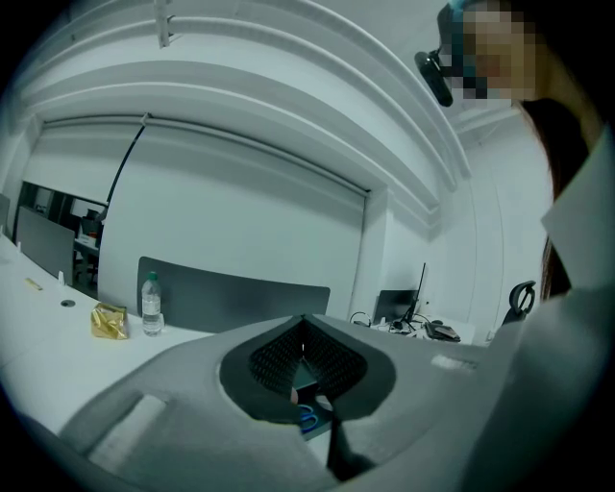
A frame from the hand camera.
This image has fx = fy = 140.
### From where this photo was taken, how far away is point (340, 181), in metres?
1.050 m.

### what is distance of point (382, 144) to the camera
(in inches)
35.0 in.

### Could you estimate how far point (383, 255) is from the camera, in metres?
0.970 m.

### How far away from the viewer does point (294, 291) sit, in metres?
0.615 m.

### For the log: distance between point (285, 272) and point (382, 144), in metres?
1.162 m.

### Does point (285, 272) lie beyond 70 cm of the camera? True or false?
True.

